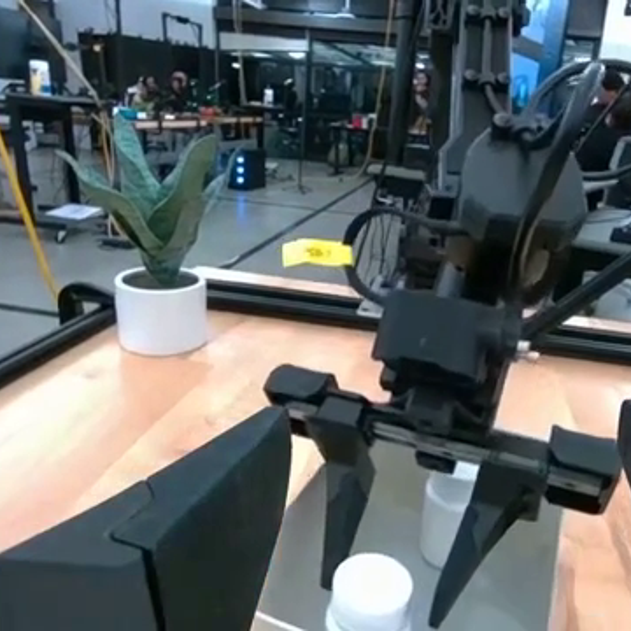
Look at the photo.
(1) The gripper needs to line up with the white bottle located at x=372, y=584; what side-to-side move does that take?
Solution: Left 2.2 cm.
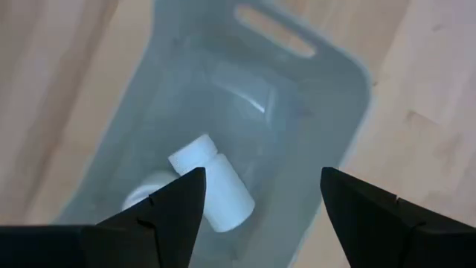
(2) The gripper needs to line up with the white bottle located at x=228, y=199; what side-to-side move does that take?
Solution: Left 1.8 cm.
